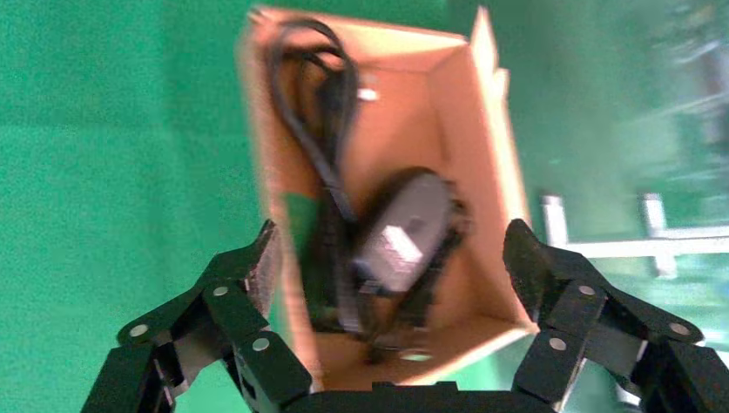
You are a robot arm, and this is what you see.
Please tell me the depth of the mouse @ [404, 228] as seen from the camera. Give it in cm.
27.0

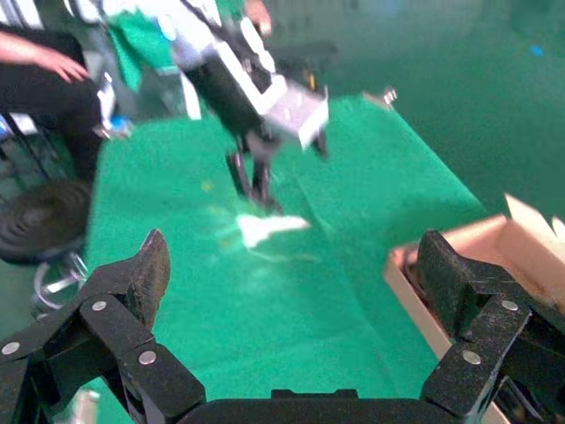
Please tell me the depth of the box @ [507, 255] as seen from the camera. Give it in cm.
51.2

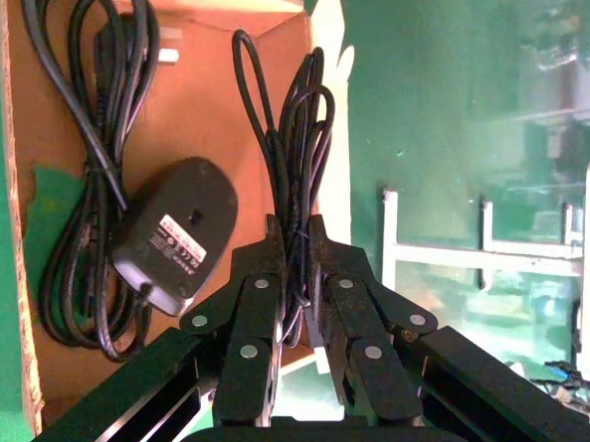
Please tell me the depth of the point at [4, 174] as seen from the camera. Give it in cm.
20.2

